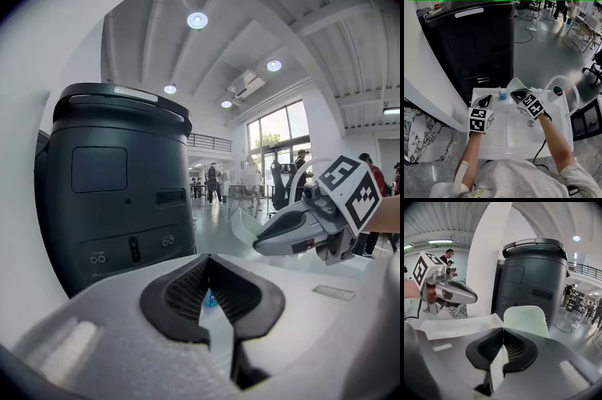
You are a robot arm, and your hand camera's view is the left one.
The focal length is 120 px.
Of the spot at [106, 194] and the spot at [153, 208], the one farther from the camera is the spot at [153, 208].
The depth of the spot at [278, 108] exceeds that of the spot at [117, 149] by 3419 mm.
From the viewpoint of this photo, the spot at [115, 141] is 277 mm away.
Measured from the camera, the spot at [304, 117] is 2930 mm away.
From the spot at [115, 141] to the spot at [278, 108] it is 6277 mm.
